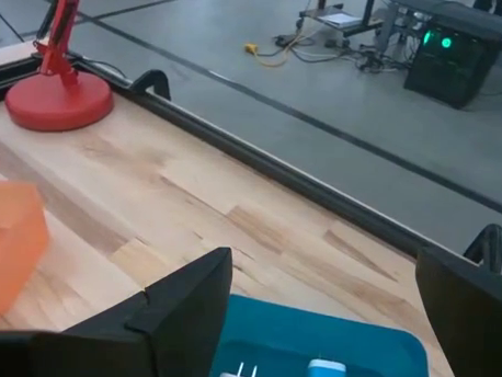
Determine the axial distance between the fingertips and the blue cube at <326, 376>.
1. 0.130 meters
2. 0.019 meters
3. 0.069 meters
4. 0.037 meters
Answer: 1.
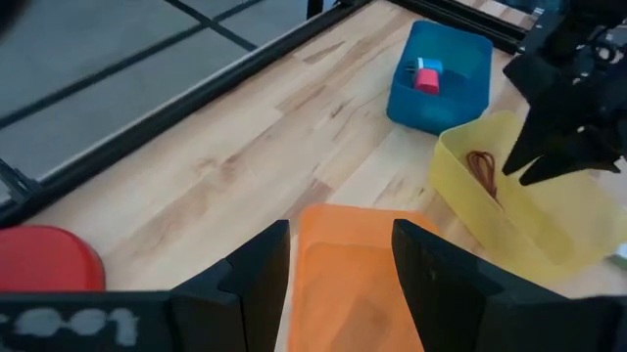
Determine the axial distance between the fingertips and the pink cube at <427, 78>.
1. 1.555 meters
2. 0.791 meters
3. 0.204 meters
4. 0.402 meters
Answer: 4.
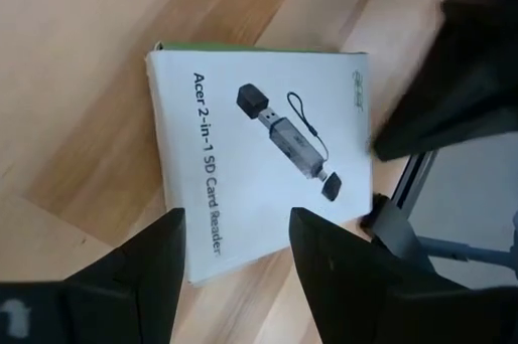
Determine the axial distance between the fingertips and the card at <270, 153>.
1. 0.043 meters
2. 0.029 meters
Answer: 2.
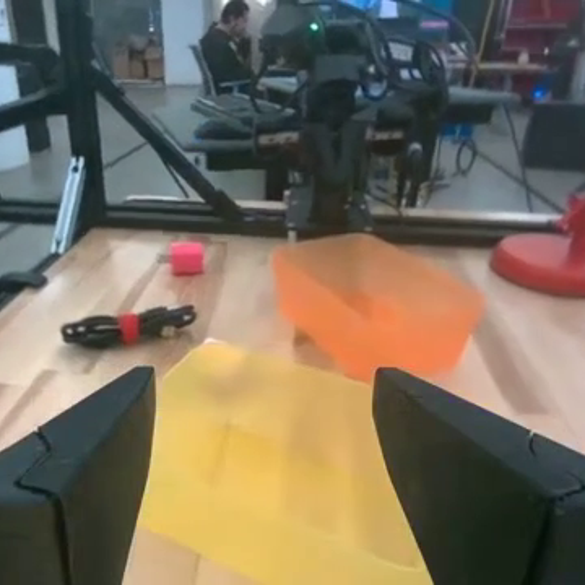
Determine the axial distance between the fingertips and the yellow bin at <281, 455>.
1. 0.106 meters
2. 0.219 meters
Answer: 2.
